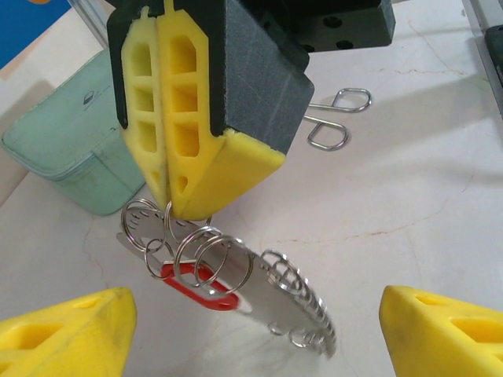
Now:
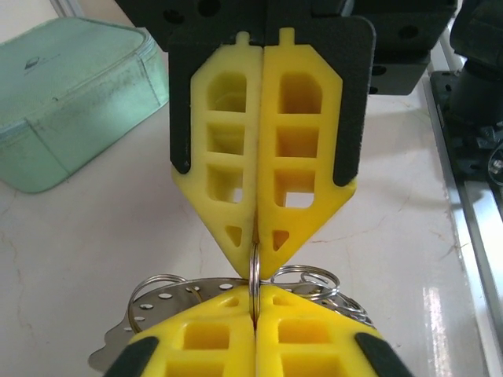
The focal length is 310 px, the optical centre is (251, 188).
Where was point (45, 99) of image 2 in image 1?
[105, 130]
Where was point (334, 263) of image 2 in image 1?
[398, 254]
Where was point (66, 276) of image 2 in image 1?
[146, 288]
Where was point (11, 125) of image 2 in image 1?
[81, 159]
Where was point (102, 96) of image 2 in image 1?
hidden
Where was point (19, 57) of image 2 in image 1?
[77, 94]
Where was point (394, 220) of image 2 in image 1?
[459, 202]
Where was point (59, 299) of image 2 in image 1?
[144, 309]
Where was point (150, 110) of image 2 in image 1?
hidden
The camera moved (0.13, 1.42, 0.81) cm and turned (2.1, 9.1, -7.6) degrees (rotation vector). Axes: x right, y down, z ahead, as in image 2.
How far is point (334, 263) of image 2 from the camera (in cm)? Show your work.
In image 1: (398, 254)
Lens distortion: small
Corrected for the turn = (398, 254) rotated by (-2.1, -9.1, 7.6) degrees = (333, 277)
Parallax in y = 277 - 263 = 14 px
Pixels from centre = 277 - 188 = 89 px
Depth = (focal length · move down - pixels from centre · move ahead) / parallax = (310 · 1.42 - 89 · 0.81) / 14 = (440.2 - 72.09) / 14 = 368.11 / 14 = 26.3 cm
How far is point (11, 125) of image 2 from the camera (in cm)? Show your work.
In image 1: (81, 159)
Lens distortion: small
Corrected for the turn = (81, 159) rotated by (-2.1, -9.1, 7.6) degrees = (17, 140)
Parallax in y = 140 - 125 = 15 px
Pixels from centre = 140 - 188 = -48 px
Depth = (focal length · move down - pixels from centre · move ahead) / parallax = (310 · 1.42 - (-48) · 0.81) / 15 = (440.2 - (-38.88)) / 15 = 479.08 / 15 = 31.9 cm
